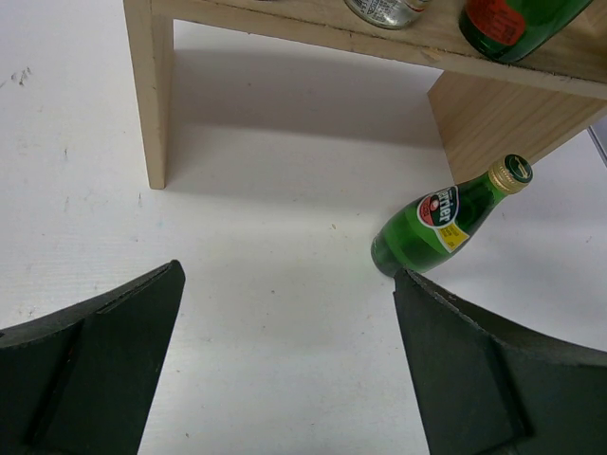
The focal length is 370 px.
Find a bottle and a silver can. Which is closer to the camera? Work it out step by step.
Bottle: at (431, 229), depth ≈ 32.7 cm
Silver can: at (393, 14), depth ≈ 23.0 cm
Comparison: 23.0 < 32.7
Closer: silver can
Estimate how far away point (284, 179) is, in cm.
42.6
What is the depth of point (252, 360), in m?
0.337
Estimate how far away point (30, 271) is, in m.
0.314
